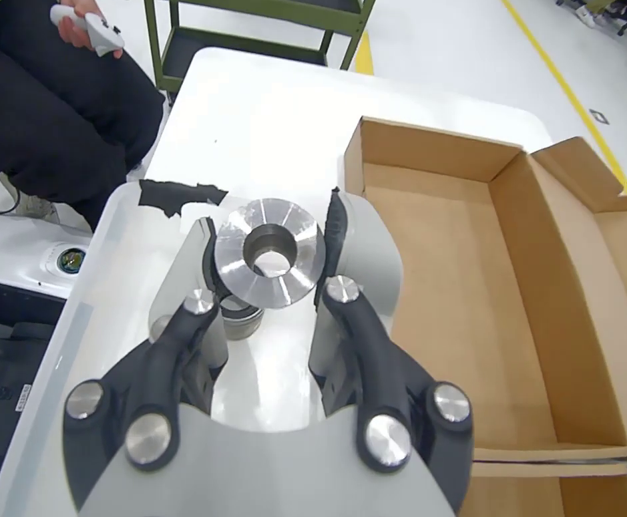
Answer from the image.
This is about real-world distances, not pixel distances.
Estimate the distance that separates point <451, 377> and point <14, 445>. ~325 mm
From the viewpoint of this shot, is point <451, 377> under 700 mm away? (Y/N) Y
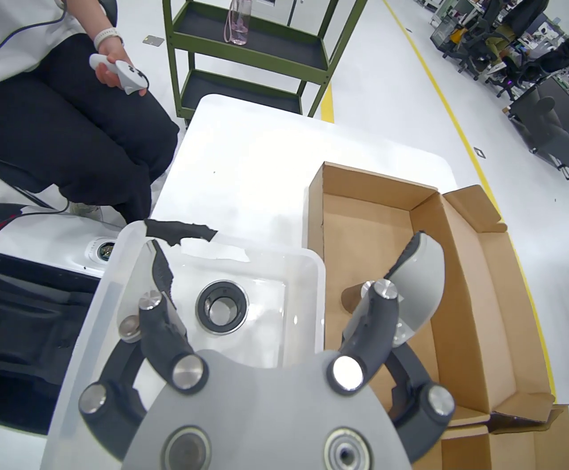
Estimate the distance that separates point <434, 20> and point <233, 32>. ~4425 mm
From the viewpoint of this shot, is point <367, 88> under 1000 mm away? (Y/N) N
